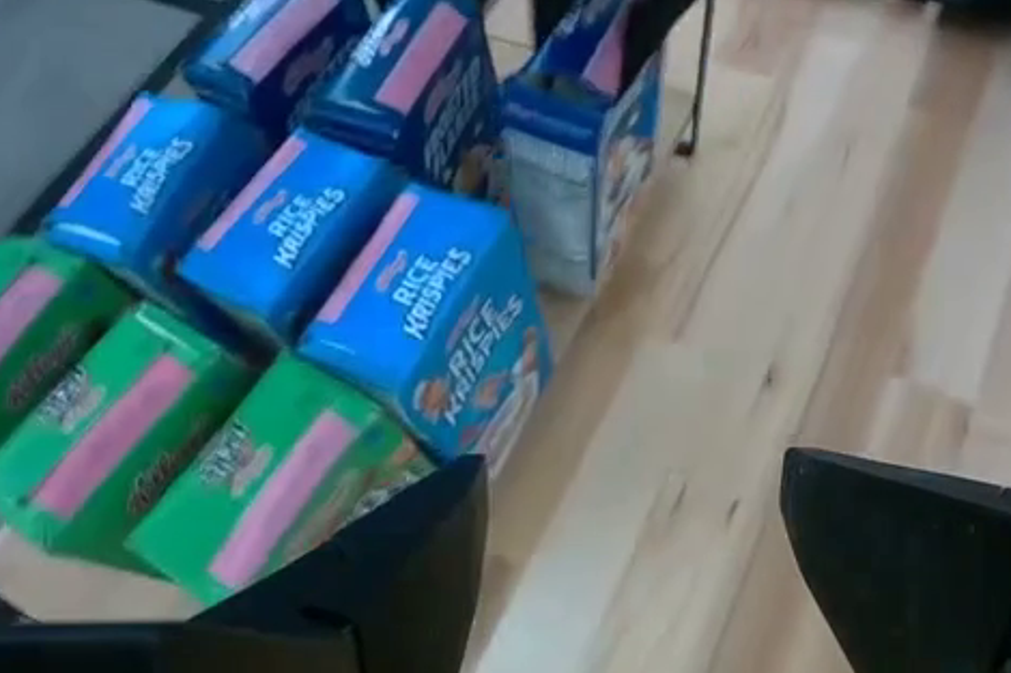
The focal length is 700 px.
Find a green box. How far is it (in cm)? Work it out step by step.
Pixel: (310, 456)
Endpoints: (200, 598), (366, 398)
Span in pixels = √((366 − 200)² + (598 − 398)²) = 260 px
Real span ≈ 6.9 cm
Distance = focal length × real span / span in pixels = 700 × 6.9 / 260 = 18.6 cm
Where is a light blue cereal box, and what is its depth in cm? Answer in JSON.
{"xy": [424, 332], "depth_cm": 21.5}
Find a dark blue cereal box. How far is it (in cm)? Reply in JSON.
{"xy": [291, 33], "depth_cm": 28.3}
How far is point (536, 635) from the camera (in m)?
0.331
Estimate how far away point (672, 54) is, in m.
0.496
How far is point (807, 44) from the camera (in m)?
0.494
